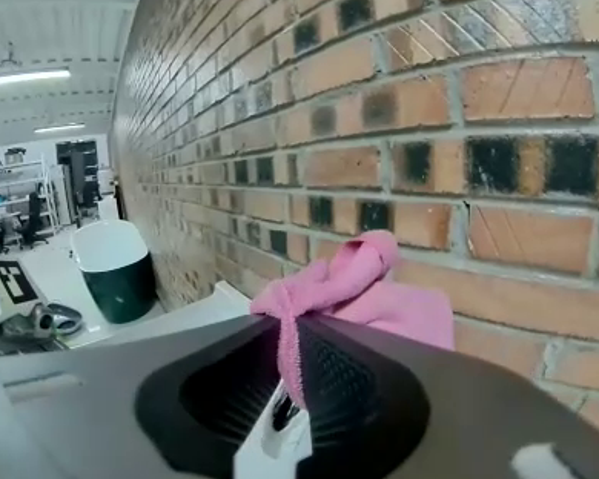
In the depth comparison of the spot at pixel (320, 306) and the spot at pixel (311, 138), the closer one is the spot at pixel (320, 306).
The depth of the spot at pixel (108, 40) is sixty-two inches.
The segment joining the spot at pixel (195, 255) and the spot at pixel (320, 306) has a length of twenty-nine inches.
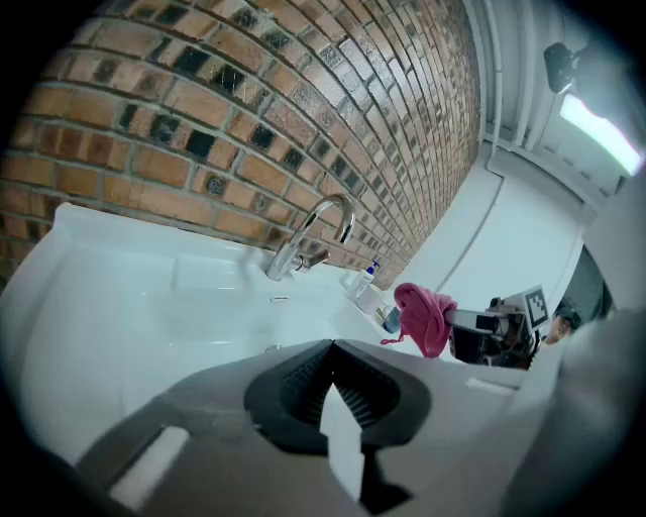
In the depth comparison of the spot at pixel (208, 290) and the pink cloth at pixel (423, 318), the closer one is the pink cloth at pixel (423, 318).
The depth of the chrome faucet at pixel (282, 262) is fifteen inches.
The segment joining the pink cloth at pixel (423, 318) and the spot at pixel (195, 246) has a length of seventeen inches.
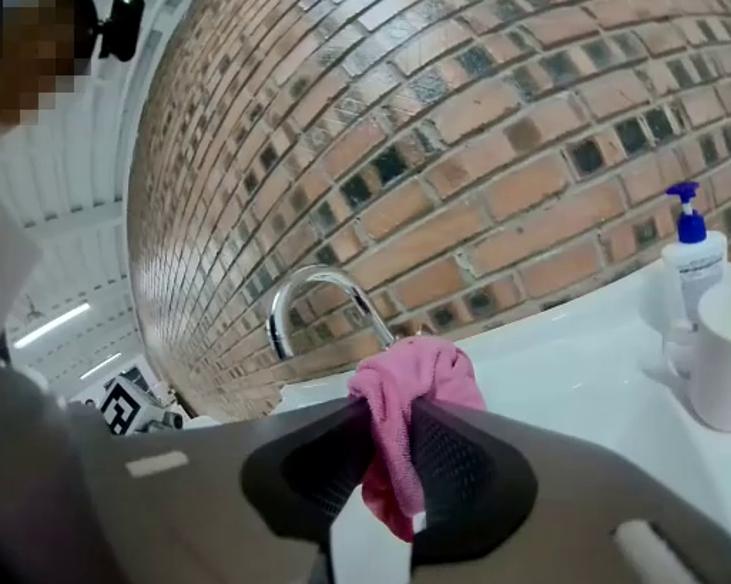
In the depth comparison of the faucet at pixel (281, 316) and the spot at pixel (252, 398), the closer one is the faucet at pixel (281, 316).
The depth of the spot at pixel (441, 335) is thirteen inches.
The segment joining the spot at pixel (252, 398) and the faucet at pixel (281, 316) has a length of thirty-six inches.
